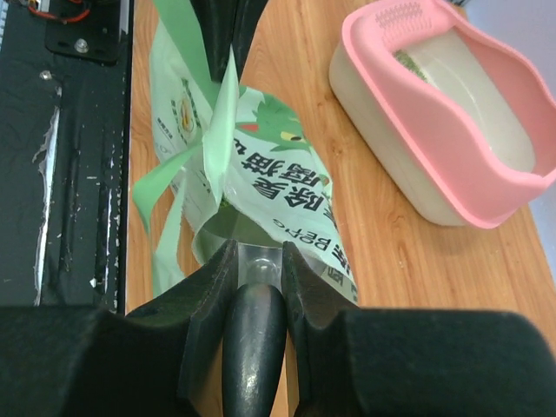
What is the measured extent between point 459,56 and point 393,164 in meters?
0.264

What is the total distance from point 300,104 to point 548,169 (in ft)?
1.158

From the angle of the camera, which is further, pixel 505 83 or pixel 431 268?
pixel 505 83

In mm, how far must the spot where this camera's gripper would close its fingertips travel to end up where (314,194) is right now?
82

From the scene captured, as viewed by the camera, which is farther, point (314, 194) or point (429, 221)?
point (429, 221)

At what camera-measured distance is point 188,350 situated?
0.062 m

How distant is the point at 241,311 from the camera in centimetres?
10.7

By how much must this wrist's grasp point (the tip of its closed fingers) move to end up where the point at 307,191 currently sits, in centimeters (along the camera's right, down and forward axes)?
(2.8, -2.9, 7.2)

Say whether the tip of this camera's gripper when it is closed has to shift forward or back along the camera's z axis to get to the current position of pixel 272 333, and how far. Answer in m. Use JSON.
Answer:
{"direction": "back", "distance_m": 0.045}

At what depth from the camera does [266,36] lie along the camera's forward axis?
19.60 inches

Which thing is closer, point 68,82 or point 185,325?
point 185,325

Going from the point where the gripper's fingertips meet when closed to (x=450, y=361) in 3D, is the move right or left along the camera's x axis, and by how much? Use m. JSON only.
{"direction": "right", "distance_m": 0.023}

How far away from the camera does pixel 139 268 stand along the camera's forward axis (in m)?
0.332

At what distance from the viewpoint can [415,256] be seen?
0.485m

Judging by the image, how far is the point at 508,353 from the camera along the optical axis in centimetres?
3.2

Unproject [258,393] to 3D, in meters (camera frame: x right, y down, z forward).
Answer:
(-0.005, 0.053, 0.094)

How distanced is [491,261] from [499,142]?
0.683 feet

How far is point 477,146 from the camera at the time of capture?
387 mm

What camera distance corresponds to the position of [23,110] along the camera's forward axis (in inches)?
12.94

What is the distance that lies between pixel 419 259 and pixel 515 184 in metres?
0.159

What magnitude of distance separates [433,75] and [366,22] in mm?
238

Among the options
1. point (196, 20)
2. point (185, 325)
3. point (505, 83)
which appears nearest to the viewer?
point (185, 325)

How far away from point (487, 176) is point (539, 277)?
328mm

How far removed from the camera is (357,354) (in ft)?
0.124

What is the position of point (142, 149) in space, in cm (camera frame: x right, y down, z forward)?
(-14.6, -6.2, 37.0)

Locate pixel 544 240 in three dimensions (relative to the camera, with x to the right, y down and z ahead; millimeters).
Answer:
(505, 64, 628)

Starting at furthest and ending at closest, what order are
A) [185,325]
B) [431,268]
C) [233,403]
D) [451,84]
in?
[451,84] > [431,268] > [233,403] > [185,325]
